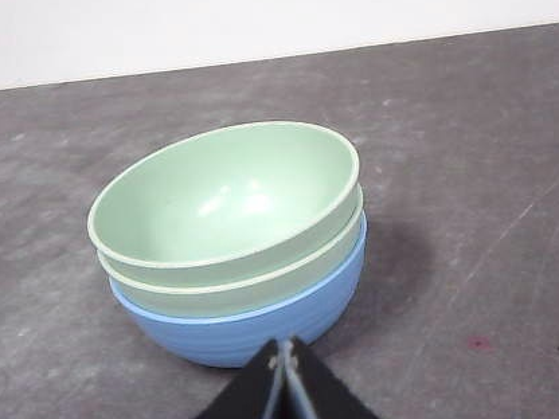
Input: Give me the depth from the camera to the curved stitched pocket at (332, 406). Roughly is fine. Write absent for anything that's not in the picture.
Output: absent
